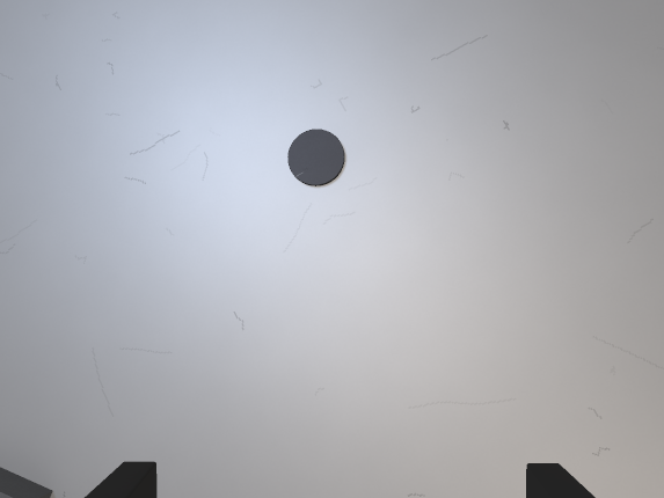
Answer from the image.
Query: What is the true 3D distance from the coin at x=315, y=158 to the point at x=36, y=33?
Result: 5.2 inches
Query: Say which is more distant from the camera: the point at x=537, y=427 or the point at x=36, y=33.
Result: the point at x=36, y=33
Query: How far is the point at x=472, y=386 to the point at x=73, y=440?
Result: 6.1 inches
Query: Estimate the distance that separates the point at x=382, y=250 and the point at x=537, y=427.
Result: 3.4 inches
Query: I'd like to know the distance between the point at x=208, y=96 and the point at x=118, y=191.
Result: 2.1 inches
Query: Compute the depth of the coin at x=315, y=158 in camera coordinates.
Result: 8.9 inches
